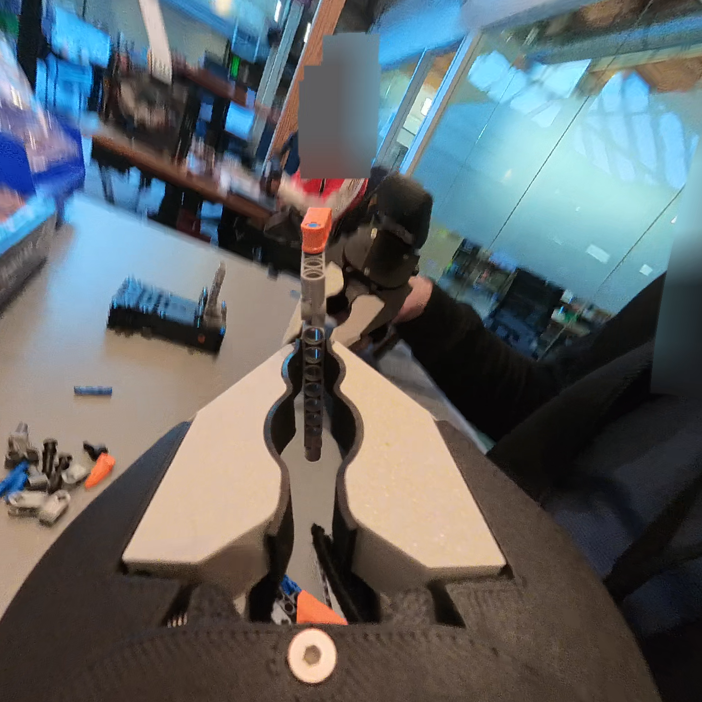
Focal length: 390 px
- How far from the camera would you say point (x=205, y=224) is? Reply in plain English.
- The camera sees point (x=205, y=224) at a depth of 2.393 m.
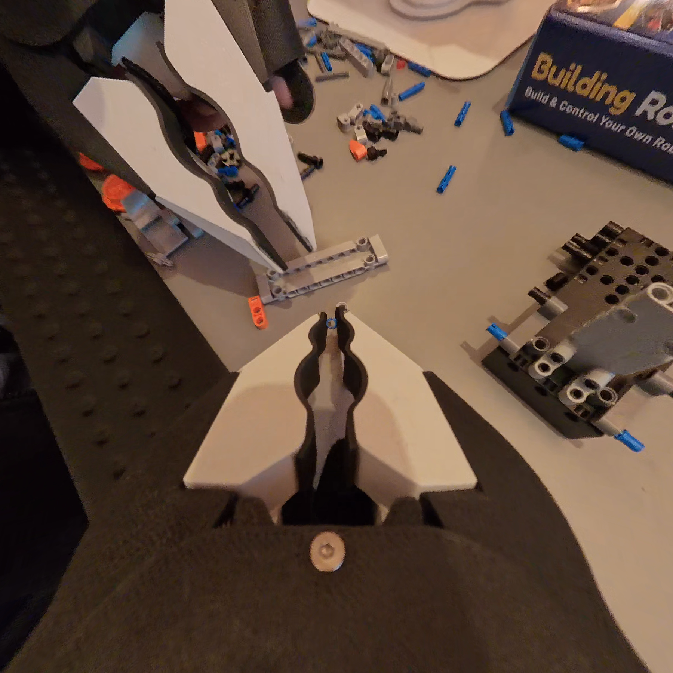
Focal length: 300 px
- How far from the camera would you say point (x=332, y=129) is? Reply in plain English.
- The camera sees point (x=332, y=129) at a depth of 0.261 m.
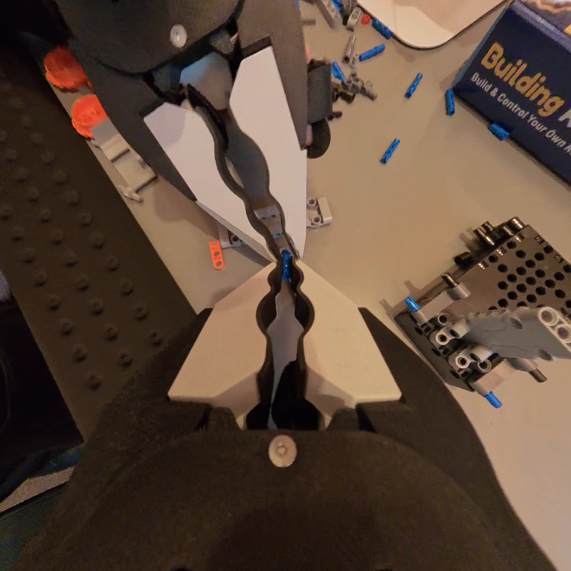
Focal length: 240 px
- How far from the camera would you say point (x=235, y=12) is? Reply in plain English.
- The camera sees point (x=235, y=12) at a depth of 0.093 m.
